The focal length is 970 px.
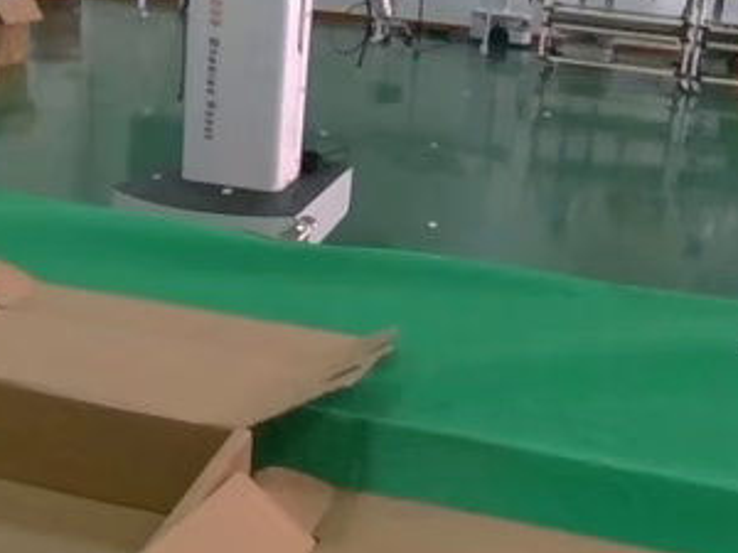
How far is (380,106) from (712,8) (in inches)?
91.90

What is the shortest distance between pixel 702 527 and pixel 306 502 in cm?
19.3

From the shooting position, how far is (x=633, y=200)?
146.24 inches

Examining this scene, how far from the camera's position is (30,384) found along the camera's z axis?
18.88 inches

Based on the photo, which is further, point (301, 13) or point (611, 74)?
point (611, 74)

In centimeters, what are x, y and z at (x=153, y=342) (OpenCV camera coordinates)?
(-13.6, 4.1, 62.5)

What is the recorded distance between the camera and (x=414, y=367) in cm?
62.1

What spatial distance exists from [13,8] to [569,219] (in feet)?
10.884

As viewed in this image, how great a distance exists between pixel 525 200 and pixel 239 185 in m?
1.333

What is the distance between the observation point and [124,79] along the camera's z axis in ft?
16.458

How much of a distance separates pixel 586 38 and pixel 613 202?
2709 millimetres

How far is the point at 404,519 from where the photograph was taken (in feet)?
1.577

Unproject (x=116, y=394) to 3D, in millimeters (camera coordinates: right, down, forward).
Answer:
(-124, 57, 487)

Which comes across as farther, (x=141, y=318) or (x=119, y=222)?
(x=119, y=222)

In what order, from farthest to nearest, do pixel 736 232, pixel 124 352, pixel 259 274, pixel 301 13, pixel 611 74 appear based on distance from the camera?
pixel 611 74 → pixel 736 232 → pixel 301 13 → pixel 259 274 → pixel 124 352

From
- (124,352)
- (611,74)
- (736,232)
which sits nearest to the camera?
(124,352)

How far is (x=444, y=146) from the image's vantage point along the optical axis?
423.9 centimetres

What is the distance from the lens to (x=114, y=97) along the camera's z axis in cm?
468.6

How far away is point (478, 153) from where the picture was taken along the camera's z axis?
4152 mm

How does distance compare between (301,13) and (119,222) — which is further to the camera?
(301,13)

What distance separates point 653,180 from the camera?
3.995 meters

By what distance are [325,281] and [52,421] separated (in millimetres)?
313

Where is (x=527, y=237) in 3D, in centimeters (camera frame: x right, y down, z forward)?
(53.8, -13.6, 325.4)
